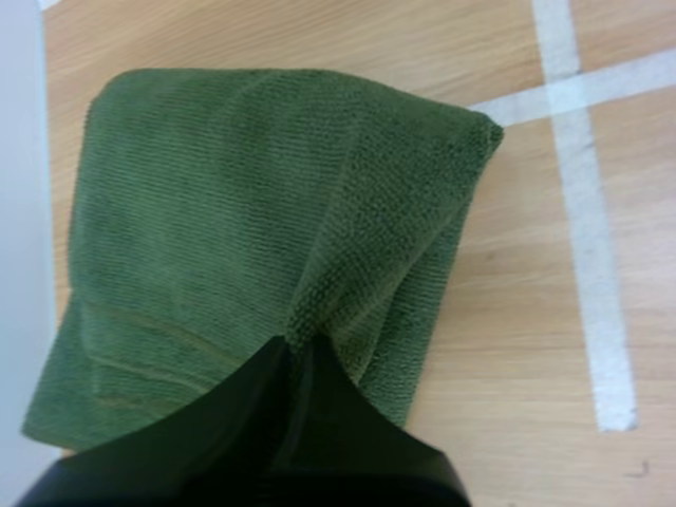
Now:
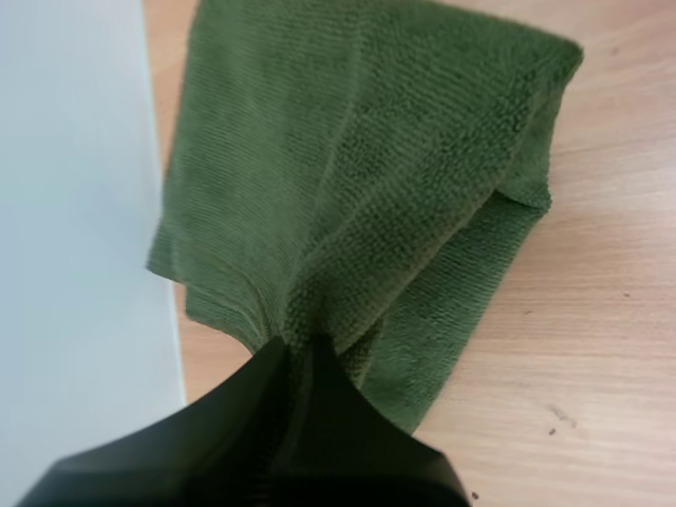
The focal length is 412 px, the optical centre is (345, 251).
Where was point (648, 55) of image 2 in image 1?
[520, 262]
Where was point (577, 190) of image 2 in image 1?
[463, 386]
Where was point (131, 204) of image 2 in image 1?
[6, 344]
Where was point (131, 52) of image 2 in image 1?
[25, 174]
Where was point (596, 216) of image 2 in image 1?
[482, 415]
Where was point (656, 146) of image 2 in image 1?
[533, 352]
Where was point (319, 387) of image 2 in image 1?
on the gripper
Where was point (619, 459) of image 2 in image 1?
out of view
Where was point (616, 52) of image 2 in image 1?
[493, 253]
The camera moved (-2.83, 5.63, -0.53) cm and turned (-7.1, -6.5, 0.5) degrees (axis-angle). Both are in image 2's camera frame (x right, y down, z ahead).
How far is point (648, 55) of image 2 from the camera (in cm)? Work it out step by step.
In image 1: (520, 262)
Lens distortion: small
With the camera's turn undone = (520, 262) rotated by (7.1, 6.5, -0.5) degrees = (579, 208)
Parallax in y = 208 - 55 = 153 px
Pixels from centre = 208 - 251 = -43 px
Depth = (focal length * move down - pixels from centre * move ahead) / parallax = (412 * 5.63 - (-43) * (-0.53)) / 153 = (2319.56 - 22.79) / 153 = 2296.77 / 153 = 15.0 cm
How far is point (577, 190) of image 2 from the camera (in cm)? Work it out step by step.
In image 1: (463, 386)
Lens distortion: small
With the camera's turn undone = (463, 386) rotated by (7.1, 6.5, -0.5) degrees = (512, 334)
Parallax in y = 334 - 190 = 144 px
Pixels from centre = 334 - 251 = 83 px
Depth = (focal length * move down - pixels from centre * move ahead) / parallax = (412 * 5.63 - 83 * (-0.53)) / 144 = (2319.56 - (-43.99)) / 144 = 2363.55 / 144 = 16.4 cm
